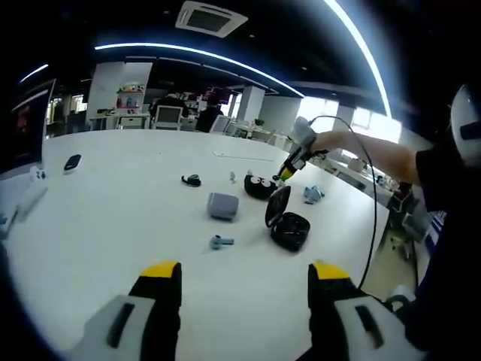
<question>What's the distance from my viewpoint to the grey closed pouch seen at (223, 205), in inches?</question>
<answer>9.5 in.</answer>
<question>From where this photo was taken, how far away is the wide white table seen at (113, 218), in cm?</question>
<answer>16.8 cm.</answer>
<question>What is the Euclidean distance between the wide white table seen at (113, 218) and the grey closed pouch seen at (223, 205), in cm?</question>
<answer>17.5 cm.</answer>
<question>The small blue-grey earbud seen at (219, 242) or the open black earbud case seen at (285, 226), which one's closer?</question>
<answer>The small blue-grey earbud.</answer>
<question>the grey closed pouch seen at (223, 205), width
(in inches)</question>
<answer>1.8 in.</answer>
